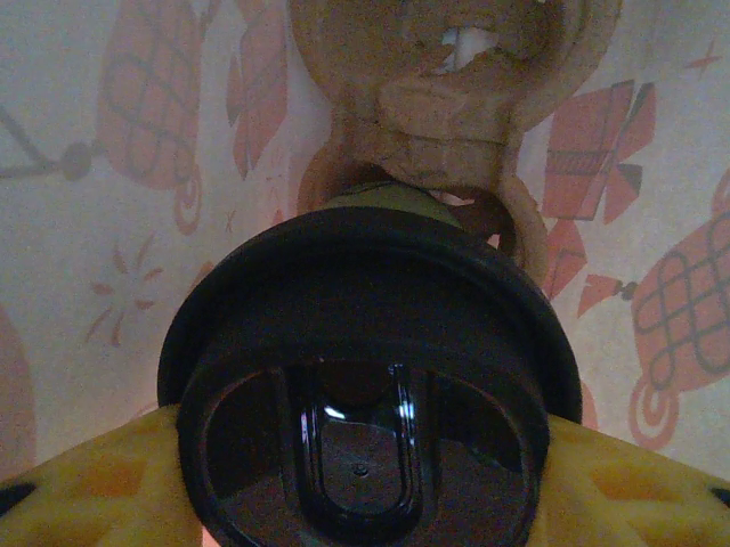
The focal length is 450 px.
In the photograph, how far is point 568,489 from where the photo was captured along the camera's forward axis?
6.5 centimetres

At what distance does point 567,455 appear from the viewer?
2.84 inches

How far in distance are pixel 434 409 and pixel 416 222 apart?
3.4cm

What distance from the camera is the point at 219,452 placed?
7.7 centimetres

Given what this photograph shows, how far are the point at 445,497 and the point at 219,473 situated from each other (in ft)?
0.133

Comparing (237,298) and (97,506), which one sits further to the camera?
(237,298)

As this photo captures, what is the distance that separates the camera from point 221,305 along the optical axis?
85mm

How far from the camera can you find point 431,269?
8.2 cm

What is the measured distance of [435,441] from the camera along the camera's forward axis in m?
0.077

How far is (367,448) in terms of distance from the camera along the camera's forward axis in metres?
0.082

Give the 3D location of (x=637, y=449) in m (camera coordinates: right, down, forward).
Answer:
(0.045, 0.030, 0.074)

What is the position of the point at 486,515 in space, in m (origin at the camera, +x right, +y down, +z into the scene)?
(0.021, 0.043, 0.078)

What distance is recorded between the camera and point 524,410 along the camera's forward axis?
6.9cm

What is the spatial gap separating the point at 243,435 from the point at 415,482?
32mm

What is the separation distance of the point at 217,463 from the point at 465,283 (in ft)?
0.182

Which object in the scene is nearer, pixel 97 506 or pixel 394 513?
pixel 97 506

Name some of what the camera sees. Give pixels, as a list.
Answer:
- brown pulp carrier (439, 108)
